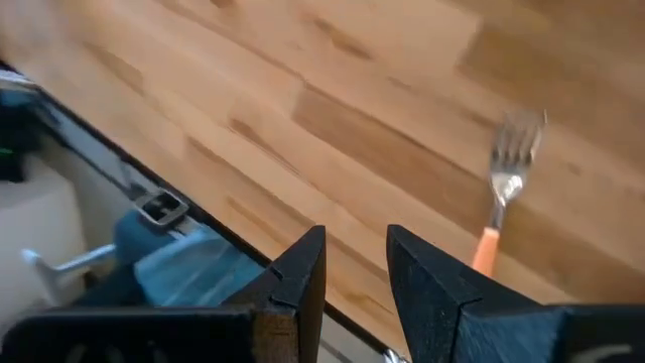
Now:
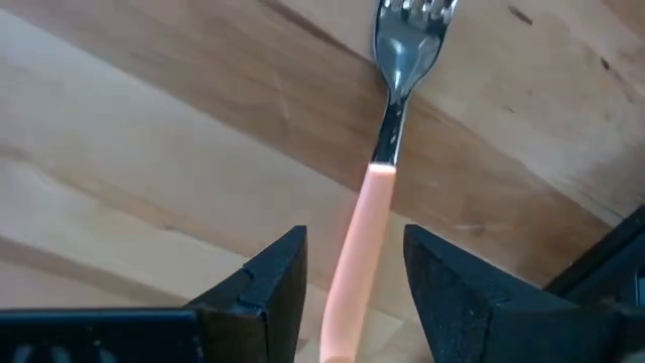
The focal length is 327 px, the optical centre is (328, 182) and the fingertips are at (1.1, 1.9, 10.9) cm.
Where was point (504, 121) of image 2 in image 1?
[573, 218]
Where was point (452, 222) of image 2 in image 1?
[543, 268]
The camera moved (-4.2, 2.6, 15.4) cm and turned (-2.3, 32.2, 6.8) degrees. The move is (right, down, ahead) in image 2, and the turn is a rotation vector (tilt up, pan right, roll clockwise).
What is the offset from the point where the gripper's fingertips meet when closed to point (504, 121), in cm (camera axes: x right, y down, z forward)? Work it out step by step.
In image 1: (573, 218)
Lens distortion: small
Without the rotation = (573, 218) rotated by (2.3, -32.2, -6.8) degrees = (356, 185)
Shift in x = 356 − 504 = -148 px
Pixels from centre = 356 − 328 = 28 px
Depth = (focal length × move right − pixels from centre × move ahead) ÷ shift = (327 × (-4.2) − 28 × 15.4) ÷ (-148) = (-1373.4 − 431.2) ÷ (-148) = -1804.6 ÷ (-148) = 12.2 cm
Right of the camera = (x − centre x) × depth ÷ focal length = (504 − 328) × 12.2 ÷ 327 = 6.6 cm
Down from the camera = (y − centre y) × depth ÷ focal length = (121 − 182) × 12.2 ÷ 327 = -2.3 cm
From the fingertips = (right, down, depth) − fingertips = (6.6, -2.3, 12.2) − (1.1, 1.9, 10.9) = (5.5, -4.2, 1.3) cm
Is that point where the fingertips would close? no
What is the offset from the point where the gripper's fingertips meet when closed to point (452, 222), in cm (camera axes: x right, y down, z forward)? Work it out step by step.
In image 1: (543, 268)
Lens distortion: small
Without the rotation = (543, 268) rotated by (2.3, -32.2, -6.8) degrees = (340, 229)
Shift in x = 340 − 452 = -112 px
Pixels from centre = 340 − 328 = 12 px
Depth = (focal length × move right − pixels from centre × move ahead) ÷ shift = (327 × (-4.2) − 12 × 15.4) ÷ (-112) = (-1373.4 − 184.8) ÷ (-112) = -1558.2 ÷ (-112) = 13.9 cm
Right of the camera = (x − centre x) × depth ÷ focal length = (452 − 328) × 13.9 ÷ 327 = 5.3 cm
Down from the camera = (y − centre y) × depth ÷ focal length = (222 − 182) × 13.9 ÷ 327 = 1.7 cm
From the fingertips = (right, down, depth) − fingertips = (5.3, 1.7, 13.9) − (1.1, 1.9, 10.9) = (4.2, -0.2, 3.0) cm
Is that point where the fingertips would close? no
